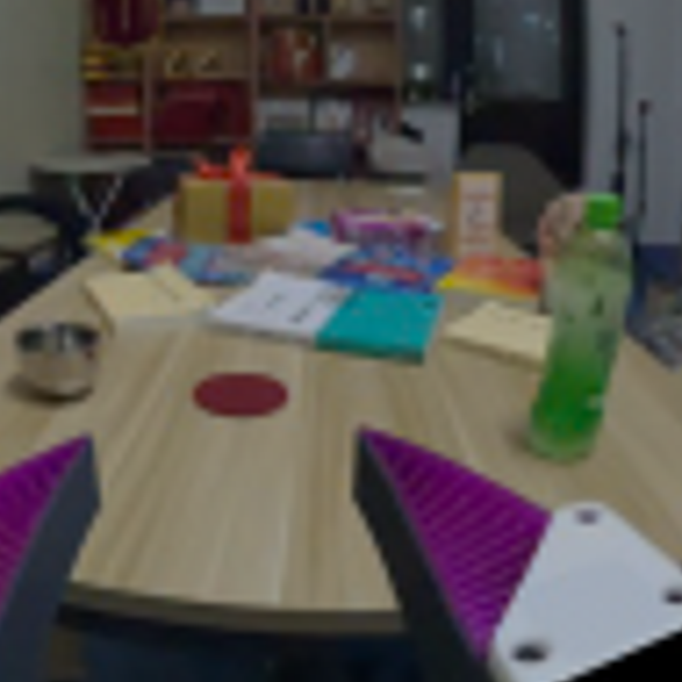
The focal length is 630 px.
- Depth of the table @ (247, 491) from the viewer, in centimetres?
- 46.1 centimetres
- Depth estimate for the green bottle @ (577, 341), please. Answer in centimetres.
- 46.3 centimetres
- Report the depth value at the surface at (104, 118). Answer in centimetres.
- 329.0 centimetres
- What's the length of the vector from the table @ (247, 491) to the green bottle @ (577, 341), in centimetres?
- 27.2 centimetres
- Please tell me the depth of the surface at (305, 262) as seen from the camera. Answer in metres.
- 0.976 metres
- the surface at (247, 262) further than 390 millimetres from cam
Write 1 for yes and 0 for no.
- 1
